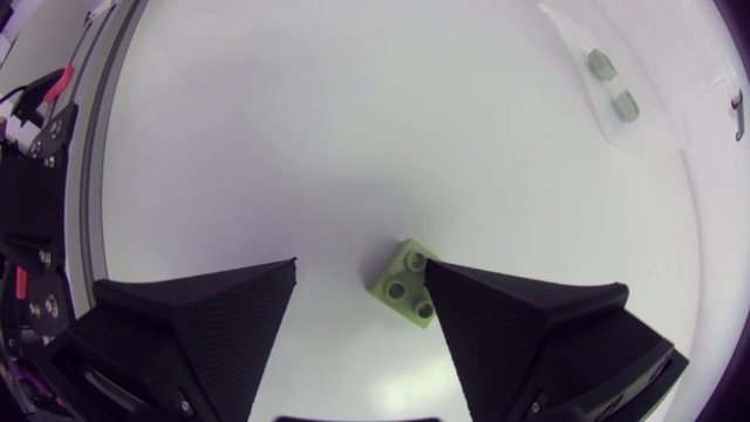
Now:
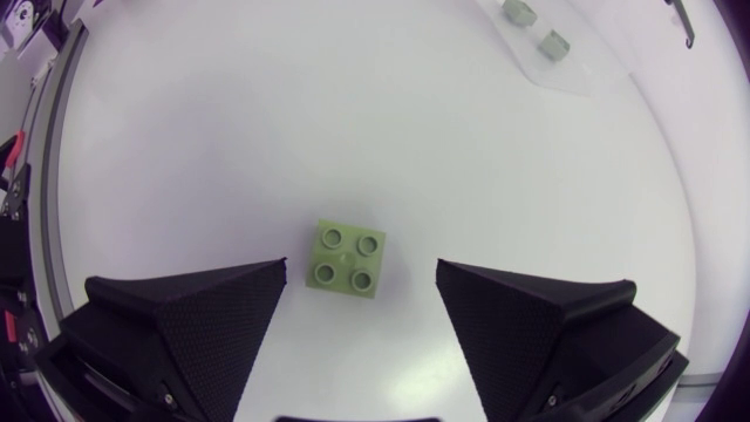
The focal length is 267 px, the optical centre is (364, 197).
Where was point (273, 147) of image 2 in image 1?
[394, 152]
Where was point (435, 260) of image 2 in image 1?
hidden
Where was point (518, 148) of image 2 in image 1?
[588, 199]
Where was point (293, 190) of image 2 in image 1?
[410, 202]
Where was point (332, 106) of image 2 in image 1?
[451, 124]
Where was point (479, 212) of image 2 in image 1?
[553, 252]
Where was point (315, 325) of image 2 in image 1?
[408, 335]
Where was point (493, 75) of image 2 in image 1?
[578, 125]
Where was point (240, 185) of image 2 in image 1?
[355, 185]
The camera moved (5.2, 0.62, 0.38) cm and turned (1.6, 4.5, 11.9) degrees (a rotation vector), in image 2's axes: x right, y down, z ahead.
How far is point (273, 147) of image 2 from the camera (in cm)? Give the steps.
Match in image 1: (394, 152)
Lens distortion: small
Corrected for the turn = (394, 152) rotated by (-1.6, -4.5, -11.9) degrees = (364, 157)
Disparity in x = 364 - 273 = 91 px
Pixels from centre = 364 - 364 = 0 px
Depth = (focal length * move right - pixels from centre * move ahead) / disparity = (267 * 5.2 - 0 * 0.38) / 91 = (1388.4 - 0) / 91 = 1388.4 / 91 = 15.3 cm
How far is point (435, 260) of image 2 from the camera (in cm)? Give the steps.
Match in image 1: hidden, so can't triangulate
Depth by eye: about 13.8 cm
